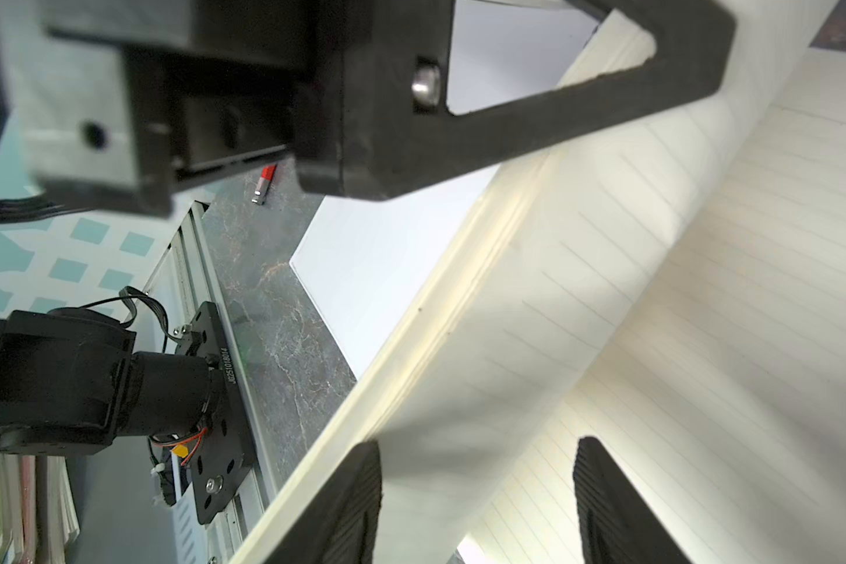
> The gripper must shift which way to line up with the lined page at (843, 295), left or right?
The answer is right.
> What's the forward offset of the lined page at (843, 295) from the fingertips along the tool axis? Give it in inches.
Roughly 2.1 inches ahead of the tips.
